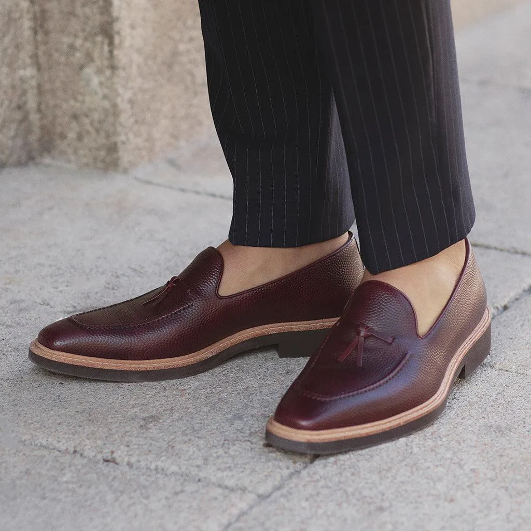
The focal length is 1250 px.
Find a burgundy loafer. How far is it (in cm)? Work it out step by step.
Position in the image: (201, 322)
Edges: (31, 359), (355, 287)
Span in the image = sqrt((355 - 31)^2 + (359 - 287)^2) = 332 px
Physical span: about 27.6 cm
Depth = focal length * physical span / span in the image = 1250 * 27.6 / 332 = 103.9 cm
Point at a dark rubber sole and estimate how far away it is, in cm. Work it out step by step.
Position in the image: (113, 375)
Edges: (33, 362), (322, 340)
Span in the image = sqrt((322 - 33)^2 + (362 - 340)^2) = 290 px
Physical span: about 24.3 cm
Depth = focal length * physical span / span in the image = 1250 * 24.3 / 290 = 104.7 cm
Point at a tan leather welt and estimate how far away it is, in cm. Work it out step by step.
Position in the image: (184, 358)
Edges: (36, 353), (333, 324)
Span in the image = sqrt((333 - 36)^2 + (353 - 324)^2) = 298 px
Physical span: about 24.6 cm
Depth = focal length * physical span / span in the image = 1250 * 24.6 / 298 = 103.2 cm
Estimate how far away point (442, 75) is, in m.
0.95
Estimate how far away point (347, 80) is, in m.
0.92
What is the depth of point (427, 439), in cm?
94.4
